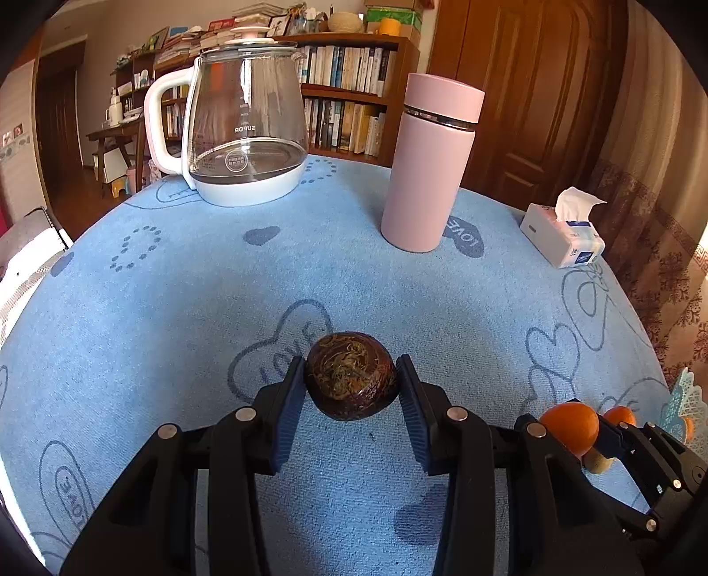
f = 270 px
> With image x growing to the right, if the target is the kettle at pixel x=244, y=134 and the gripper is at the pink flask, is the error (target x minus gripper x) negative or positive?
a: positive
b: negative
b
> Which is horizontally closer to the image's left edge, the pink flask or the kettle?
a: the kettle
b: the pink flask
a
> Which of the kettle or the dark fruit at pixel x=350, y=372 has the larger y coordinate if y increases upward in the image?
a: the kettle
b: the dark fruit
a
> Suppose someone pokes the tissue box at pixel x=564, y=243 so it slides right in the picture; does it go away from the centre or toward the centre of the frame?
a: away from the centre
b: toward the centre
a
